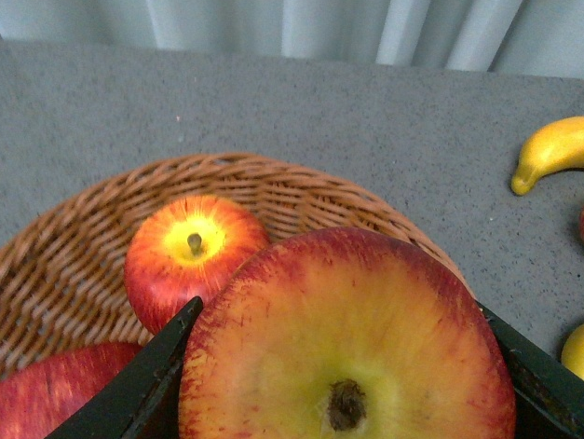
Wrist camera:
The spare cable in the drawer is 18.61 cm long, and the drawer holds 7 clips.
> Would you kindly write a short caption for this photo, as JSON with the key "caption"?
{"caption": "A gripper holds a red and yellow apple above a woven basket"}
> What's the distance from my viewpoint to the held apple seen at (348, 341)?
6.6 cm
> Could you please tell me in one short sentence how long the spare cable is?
The spare cable is 18.61 cm long.
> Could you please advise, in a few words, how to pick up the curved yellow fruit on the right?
Grip it gently around the middle.
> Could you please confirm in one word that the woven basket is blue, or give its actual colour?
Brown
